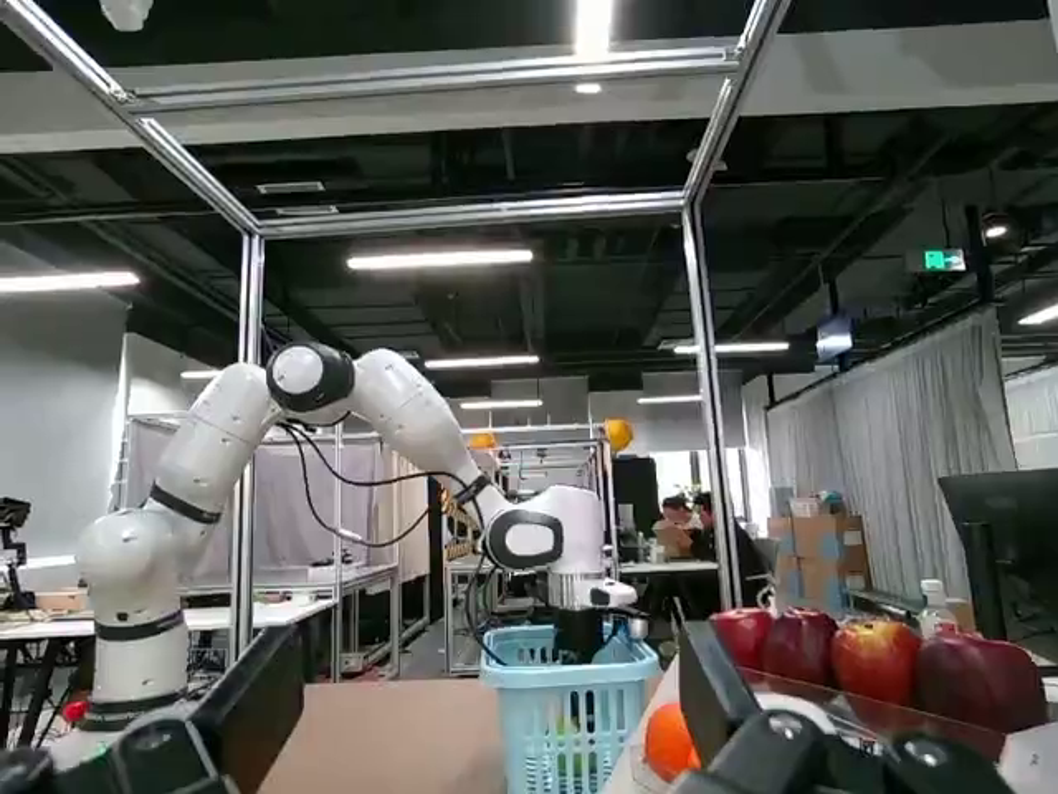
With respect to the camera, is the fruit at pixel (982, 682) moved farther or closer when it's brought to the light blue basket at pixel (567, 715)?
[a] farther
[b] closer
[a] farther
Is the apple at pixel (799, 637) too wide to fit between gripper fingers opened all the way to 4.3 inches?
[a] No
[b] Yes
[a] No
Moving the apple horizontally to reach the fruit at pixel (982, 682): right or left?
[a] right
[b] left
[a] right
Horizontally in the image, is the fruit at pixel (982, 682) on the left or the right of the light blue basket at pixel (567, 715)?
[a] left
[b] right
[b] right
